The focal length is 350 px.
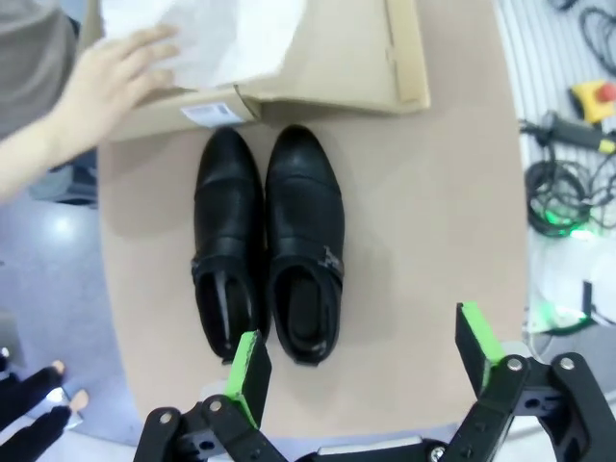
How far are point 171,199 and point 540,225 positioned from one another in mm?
585

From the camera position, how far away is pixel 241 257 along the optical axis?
34.7 cm

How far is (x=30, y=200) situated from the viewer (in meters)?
1.44

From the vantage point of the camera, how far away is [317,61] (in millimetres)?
351

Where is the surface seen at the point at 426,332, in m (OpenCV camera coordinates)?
(0.155, 0.127, 0.439)

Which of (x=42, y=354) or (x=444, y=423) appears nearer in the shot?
(x=444, y=423)

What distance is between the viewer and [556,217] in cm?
50.5

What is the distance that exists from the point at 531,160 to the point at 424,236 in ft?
1.05

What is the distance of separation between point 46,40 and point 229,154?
0.46 m

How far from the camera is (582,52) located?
507 millimetres

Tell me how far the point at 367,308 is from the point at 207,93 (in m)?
0.32

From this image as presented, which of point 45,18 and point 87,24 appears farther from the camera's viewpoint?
point 45,18

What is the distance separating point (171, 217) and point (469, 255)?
1.300ft

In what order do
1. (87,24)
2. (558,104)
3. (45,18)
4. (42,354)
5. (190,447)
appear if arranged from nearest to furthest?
(190,447) → (87,24) → (45,18) → (558,104) → (42,354)

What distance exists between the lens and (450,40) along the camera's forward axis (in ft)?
1.33

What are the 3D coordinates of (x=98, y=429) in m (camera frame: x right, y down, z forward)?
(-1.241, 1.126, 1.555)

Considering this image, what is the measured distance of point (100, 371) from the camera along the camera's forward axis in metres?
1.50

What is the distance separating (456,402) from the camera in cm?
44.7

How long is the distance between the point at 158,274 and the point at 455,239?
0.40m

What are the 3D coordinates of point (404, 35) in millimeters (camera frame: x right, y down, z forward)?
(120, -258, 385)

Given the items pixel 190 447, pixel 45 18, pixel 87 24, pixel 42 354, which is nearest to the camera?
pixel 190 447

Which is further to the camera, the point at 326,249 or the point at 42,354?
the point at 42,354

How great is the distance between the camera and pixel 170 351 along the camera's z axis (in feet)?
1.49
